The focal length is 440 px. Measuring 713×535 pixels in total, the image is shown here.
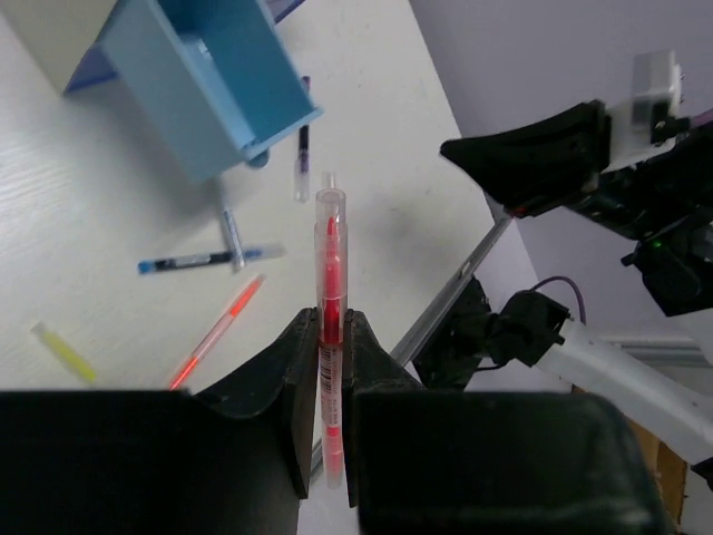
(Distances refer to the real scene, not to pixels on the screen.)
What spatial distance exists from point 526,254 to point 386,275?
40.8 centimetres

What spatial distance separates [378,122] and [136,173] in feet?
1.061

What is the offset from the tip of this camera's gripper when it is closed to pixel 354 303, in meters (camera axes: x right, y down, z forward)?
(0.013, 0.020, 0.362)

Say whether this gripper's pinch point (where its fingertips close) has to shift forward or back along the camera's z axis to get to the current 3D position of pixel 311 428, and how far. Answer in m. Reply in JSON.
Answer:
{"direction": "back", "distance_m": 0.044}

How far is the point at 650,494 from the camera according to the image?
0.031 meters

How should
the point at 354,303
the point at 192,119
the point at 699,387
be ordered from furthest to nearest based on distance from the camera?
the point at 699,387 → the point at 354,303 → the point at 192,119

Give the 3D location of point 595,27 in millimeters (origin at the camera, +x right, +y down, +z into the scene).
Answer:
(331, -327, 579)

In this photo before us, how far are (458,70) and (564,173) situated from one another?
430 mm

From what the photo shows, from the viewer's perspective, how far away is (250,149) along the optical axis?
259 millimetres

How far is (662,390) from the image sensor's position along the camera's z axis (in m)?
0.485

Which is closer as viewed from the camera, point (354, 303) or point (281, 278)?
point (281, 278)

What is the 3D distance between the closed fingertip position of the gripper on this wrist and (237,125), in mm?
231

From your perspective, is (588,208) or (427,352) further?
(427,352)

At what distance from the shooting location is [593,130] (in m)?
0.345

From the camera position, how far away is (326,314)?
135mm

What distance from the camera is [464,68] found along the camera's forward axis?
70.2 centimetres

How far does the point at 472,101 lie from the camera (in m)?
0.724

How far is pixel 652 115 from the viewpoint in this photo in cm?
30.3

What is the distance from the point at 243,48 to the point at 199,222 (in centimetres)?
15.5

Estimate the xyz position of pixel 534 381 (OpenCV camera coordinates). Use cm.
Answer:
(34.4, 20.3, 80.5)

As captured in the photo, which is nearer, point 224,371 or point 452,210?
point 224,371

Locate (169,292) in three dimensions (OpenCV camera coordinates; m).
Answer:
(-0.149, 0.017, 0.364)

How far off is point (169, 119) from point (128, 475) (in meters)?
0.280

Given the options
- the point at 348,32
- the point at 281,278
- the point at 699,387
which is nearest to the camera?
the point at 281,278

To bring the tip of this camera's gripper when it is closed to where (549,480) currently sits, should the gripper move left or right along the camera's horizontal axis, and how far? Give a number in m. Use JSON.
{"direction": "right", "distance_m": 0.019}

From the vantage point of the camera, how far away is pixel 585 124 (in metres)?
0.347

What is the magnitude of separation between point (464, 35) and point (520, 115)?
0.153 meters
